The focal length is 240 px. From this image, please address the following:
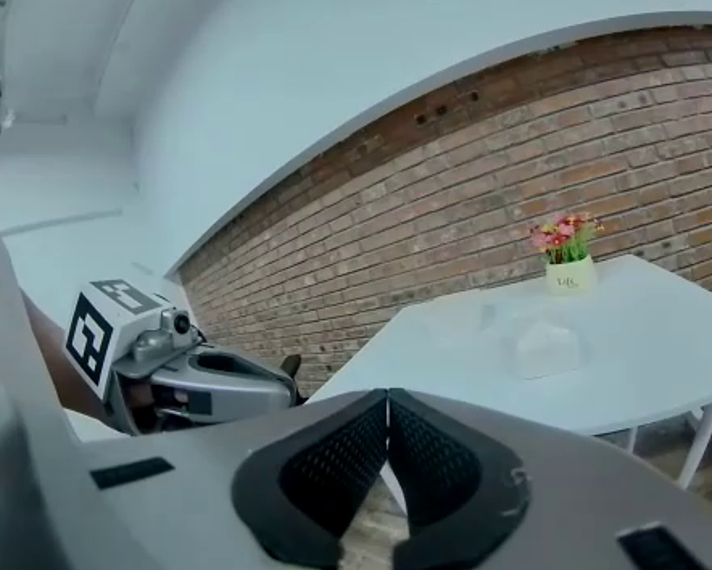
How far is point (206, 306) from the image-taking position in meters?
1.873

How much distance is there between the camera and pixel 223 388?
0.158 meters

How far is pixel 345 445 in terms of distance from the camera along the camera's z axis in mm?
76

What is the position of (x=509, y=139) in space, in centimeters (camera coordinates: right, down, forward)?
(46.3, -45.4, 59.2)

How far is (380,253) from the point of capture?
0.935 metres

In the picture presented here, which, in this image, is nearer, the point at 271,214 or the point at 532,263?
the point at 532,263

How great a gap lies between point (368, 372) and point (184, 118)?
1864mm

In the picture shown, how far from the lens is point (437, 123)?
2.276 feet

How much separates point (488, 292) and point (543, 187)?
37.6 cm

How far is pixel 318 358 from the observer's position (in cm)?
129.3

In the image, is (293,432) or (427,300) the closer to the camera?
(293,432)

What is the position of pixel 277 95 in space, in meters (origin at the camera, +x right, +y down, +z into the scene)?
(-0.339, -0.761, 0.837)

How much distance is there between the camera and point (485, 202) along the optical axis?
687 millimetres

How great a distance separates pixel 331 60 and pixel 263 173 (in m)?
0.517

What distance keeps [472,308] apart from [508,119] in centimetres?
60.2

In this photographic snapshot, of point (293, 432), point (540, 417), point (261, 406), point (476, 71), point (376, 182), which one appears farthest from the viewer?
point (376, 182)

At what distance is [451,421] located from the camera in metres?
0.073

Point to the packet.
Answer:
(540,342)
